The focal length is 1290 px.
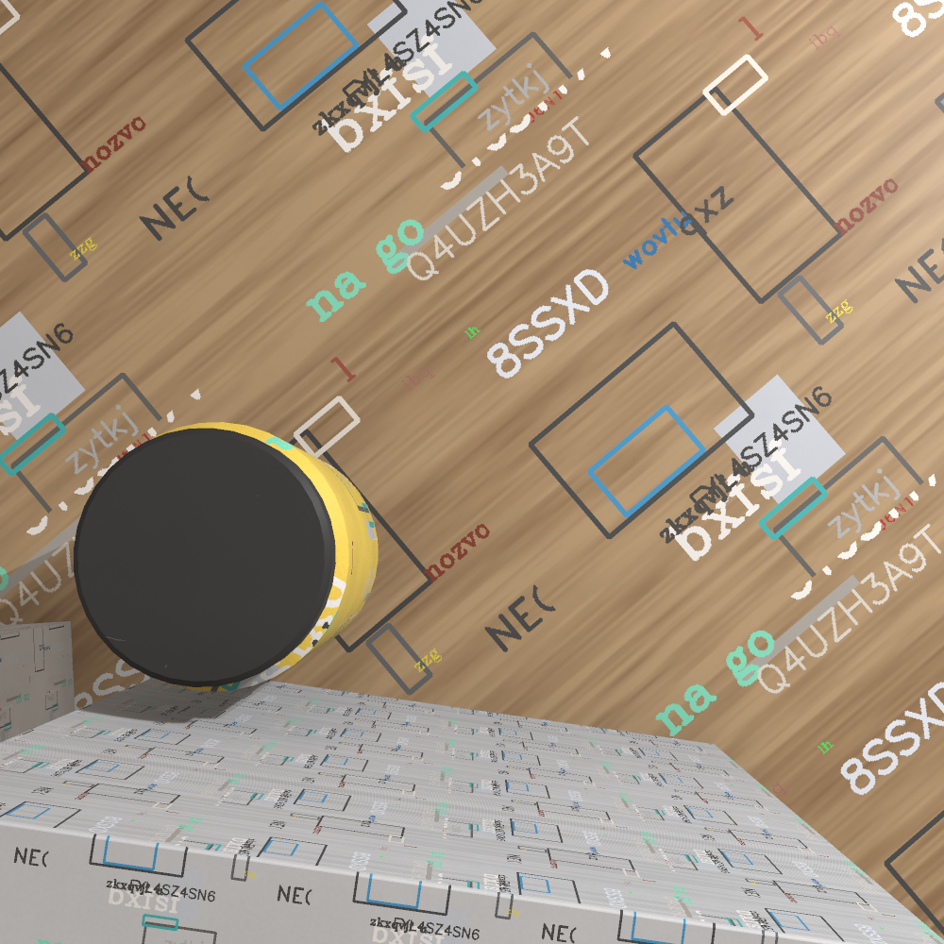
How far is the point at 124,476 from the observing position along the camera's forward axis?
39.1cm

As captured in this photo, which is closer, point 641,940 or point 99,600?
point 641,940

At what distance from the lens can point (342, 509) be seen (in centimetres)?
41.6

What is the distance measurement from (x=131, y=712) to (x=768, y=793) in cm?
21.0

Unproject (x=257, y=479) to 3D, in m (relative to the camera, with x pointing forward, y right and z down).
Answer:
(0.391, -0.065, 0.002)

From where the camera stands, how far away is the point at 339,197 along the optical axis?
1.796 feet

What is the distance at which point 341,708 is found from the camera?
0.48 metres

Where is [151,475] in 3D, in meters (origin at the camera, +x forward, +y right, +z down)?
(0.391, -0.097, 0.001)

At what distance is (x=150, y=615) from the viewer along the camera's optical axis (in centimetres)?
38.9

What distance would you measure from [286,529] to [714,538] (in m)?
0.22

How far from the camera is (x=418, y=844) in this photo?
29.1 centimetres

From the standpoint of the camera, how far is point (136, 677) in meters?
0.54

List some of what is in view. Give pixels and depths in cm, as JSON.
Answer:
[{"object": "jar", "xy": [222, 556], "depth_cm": 39.0}]

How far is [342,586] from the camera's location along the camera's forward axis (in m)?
0.41

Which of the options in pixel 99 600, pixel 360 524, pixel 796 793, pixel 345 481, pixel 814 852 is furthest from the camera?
pixel 796 793

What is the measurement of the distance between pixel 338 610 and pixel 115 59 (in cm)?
28.3

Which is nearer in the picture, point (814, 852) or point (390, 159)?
point (814, 852)

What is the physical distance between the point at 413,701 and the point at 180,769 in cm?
20.5
